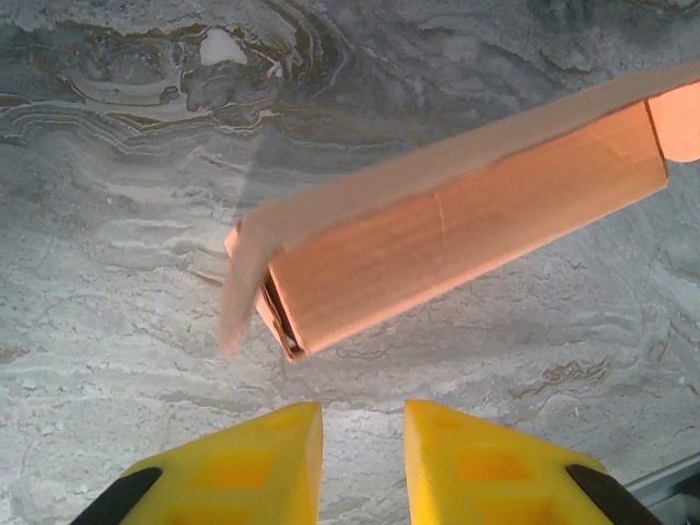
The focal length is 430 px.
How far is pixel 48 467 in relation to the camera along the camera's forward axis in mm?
184

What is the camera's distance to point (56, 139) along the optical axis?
0.19 meters

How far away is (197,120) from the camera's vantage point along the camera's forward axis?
203mm

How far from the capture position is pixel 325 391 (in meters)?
0.22

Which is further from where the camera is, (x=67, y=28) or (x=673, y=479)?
(x=673, y=479)

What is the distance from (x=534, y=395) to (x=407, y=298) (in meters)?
0.17

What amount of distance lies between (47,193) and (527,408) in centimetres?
27.5

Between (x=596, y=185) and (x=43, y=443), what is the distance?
0.24m

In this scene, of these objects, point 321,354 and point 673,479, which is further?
point 673,479

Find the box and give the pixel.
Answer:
[459,230]

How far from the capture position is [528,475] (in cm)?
6.2

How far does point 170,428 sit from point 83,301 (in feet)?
0.23

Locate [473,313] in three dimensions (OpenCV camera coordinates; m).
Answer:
(0.067, 0.029, 0.246)

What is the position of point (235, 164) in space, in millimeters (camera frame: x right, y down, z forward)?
(-58, -48, 208)

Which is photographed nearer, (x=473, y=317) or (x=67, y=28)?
(x=67, y=28)

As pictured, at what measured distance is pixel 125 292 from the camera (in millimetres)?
194

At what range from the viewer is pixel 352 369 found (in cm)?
22.5

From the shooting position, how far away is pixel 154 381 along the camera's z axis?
0.20 metres
